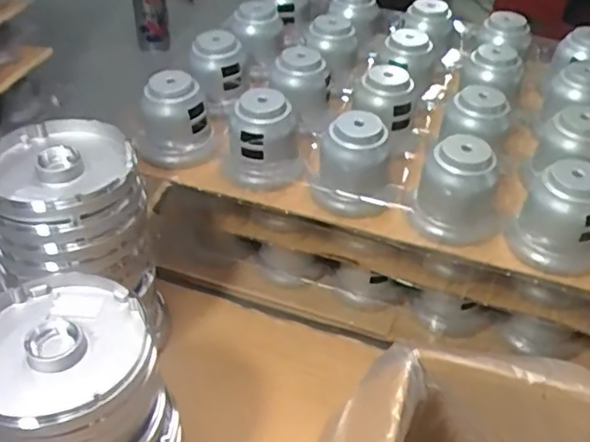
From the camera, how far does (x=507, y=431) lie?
48.1 centimetres

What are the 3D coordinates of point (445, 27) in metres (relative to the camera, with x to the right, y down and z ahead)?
(0.206, -0.265, 0.848)

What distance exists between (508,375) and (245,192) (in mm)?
336

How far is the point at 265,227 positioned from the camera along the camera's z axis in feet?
2.431

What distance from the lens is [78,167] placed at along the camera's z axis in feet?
1.883

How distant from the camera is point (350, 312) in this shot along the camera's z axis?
771 millimetres

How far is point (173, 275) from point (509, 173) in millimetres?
429

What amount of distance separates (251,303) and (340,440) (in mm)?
349

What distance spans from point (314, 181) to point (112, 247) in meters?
0.214

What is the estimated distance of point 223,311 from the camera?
2.545 feet

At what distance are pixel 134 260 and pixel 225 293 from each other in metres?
0.210

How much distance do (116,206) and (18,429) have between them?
0.681ft

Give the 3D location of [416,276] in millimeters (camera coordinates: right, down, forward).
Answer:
(138, 63, 707)

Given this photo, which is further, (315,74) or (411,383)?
(315,74)

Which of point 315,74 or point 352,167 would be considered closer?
point 352,167

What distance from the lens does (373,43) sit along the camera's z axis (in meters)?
0.872

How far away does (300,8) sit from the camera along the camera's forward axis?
914mm

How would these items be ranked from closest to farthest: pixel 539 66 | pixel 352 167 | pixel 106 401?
pixel 106 401
pixel 352 167
pixel 539 66

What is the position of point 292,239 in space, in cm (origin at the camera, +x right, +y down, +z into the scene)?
(-0.3, 2.2, 73.7)

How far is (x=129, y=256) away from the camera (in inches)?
23.43

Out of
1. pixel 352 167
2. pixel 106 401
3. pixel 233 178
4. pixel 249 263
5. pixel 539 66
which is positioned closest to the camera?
pixel 106 401

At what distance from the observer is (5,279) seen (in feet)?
1.881
